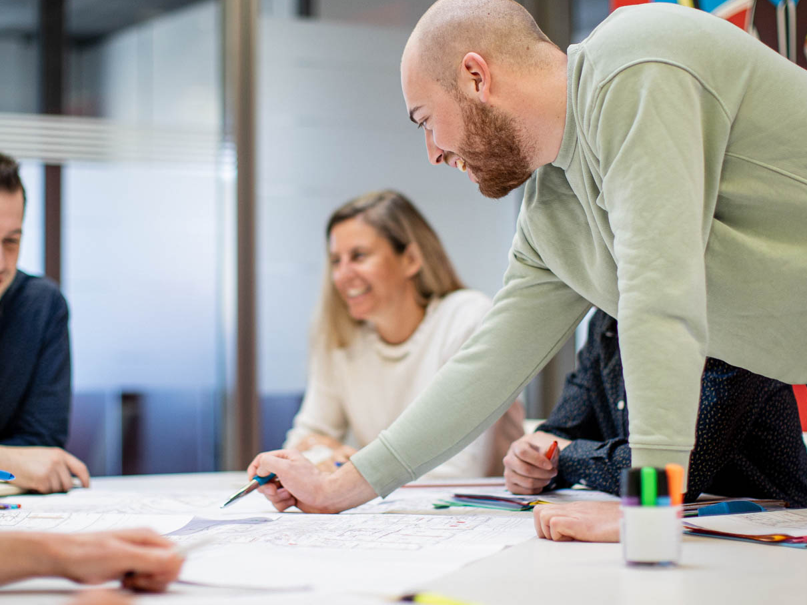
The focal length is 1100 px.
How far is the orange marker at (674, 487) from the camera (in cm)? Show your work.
Opposite edges: (673, 463), (680, 505)
Real size across the view: about 4.8 cm
Size in the image = sqrt((680 - 673)^2 + (505 - 463)^2) = 43 px
Depth = focal length * real size / size in the image = 1100 * 4.8 / 43 = 122.8 cm
